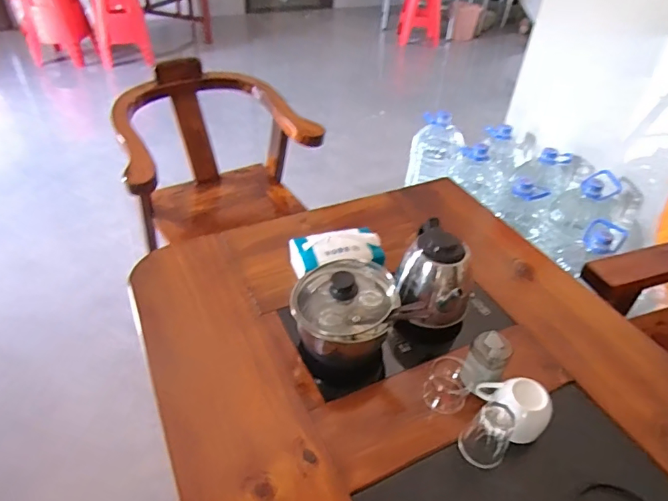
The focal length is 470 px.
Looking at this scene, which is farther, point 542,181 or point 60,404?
point 542,181

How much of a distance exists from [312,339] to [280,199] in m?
1.023

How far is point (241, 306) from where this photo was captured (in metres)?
0.820

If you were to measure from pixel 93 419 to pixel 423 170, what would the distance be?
1.648 meters

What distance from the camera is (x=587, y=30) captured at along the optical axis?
6.508ft

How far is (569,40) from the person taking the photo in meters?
1.969

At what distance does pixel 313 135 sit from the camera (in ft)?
5.015

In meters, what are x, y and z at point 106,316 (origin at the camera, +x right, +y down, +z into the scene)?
(-0.816, 0.237, 1.685)

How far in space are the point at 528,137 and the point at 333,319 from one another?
1.754 m

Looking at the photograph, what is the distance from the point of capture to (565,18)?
1927 mm

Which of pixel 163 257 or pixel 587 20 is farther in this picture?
pixel 587 20

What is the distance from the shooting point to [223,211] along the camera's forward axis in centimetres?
165.7

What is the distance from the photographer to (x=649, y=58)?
86.67 inches

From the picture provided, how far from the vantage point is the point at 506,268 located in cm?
90.0

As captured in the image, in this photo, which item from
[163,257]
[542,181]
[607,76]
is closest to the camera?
[163,257]

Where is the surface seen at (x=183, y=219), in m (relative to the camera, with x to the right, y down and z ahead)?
(-0.504, -0.104, 1.574)

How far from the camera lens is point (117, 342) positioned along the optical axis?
1620mm

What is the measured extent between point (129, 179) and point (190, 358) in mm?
727

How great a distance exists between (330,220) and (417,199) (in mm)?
230

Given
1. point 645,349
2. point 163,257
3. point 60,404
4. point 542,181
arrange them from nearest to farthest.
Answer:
point 645,349 < point 163,257 < point 60,404 < point 542,181

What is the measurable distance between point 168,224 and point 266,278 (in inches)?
32.23

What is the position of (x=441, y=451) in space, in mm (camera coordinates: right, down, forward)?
(146, 275, 641)

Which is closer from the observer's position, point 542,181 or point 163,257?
point 163,257
